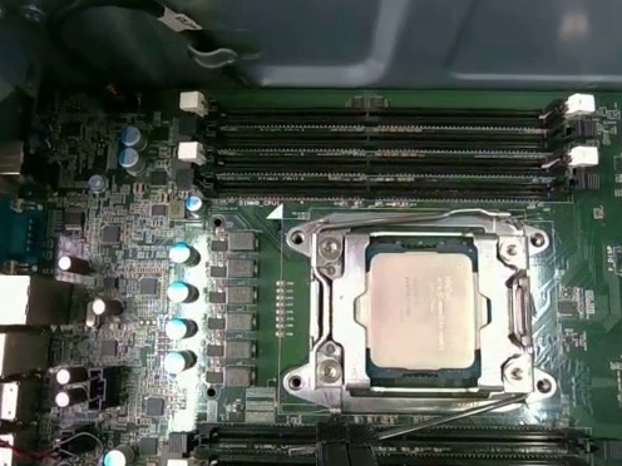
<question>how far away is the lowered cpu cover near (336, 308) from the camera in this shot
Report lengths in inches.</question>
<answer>7.3</answer>
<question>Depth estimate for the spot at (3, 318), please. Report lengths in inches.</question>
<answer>6.5</answer>
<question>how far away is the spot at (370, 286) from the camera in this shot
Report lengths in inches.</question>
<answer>7.3</answer>
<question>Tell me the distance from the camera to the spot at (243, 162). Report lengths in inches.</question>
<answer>7.9</answer>
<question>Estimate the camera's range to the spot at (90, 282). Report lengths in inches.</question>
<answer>7.7</answer>
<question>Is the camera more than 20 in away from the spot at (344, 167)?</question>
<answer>nope</answer>
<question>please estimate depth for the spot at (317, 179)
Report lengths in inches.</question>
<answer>7.9</answer>
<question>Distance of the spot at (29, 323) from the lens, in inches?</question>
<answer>6.6</answer>
